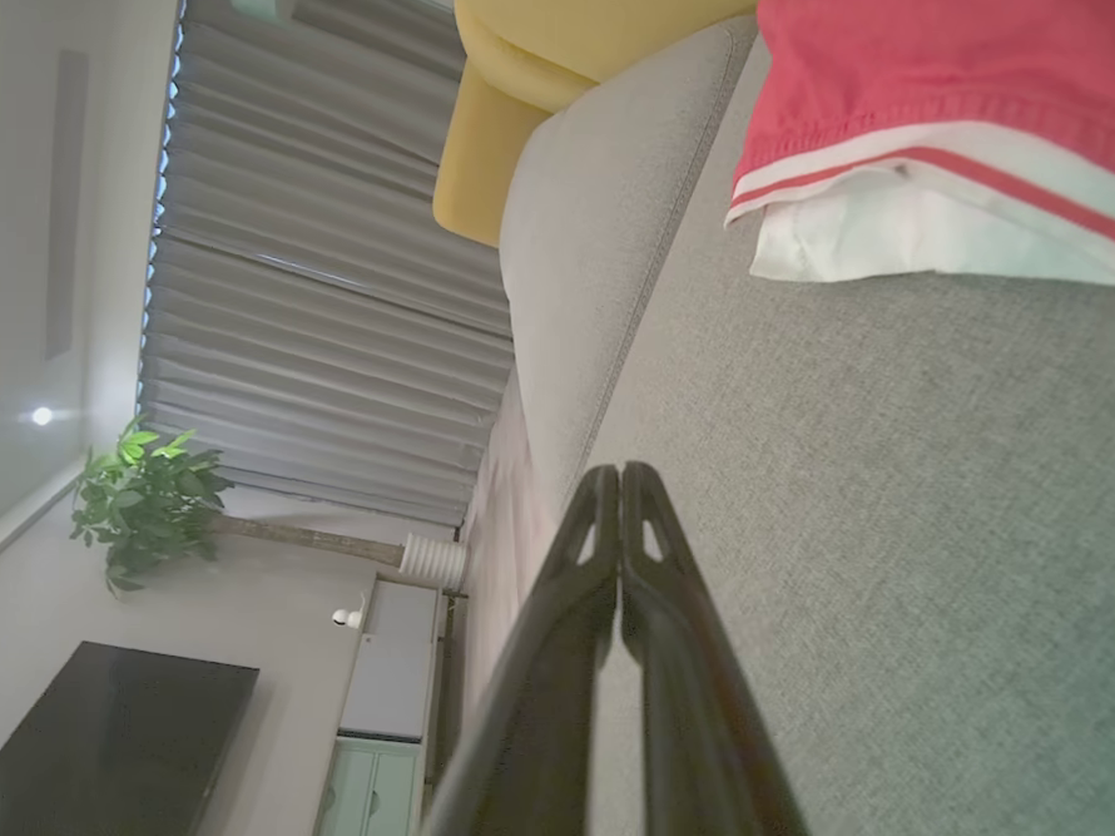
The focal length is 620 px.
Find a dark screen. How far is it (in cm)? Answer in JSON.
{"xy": [110, 735], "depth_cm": 223.0}
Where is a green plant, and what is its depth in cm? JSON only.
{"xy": [142, 498], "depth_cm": 292.6}
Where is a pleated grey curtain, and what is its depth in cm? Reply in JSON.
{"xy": [312, 260], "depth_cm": 341.2}
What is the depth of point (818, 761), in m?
0.163
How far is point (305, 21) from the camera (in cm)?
293.8
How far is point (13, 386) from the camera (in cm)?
291.4
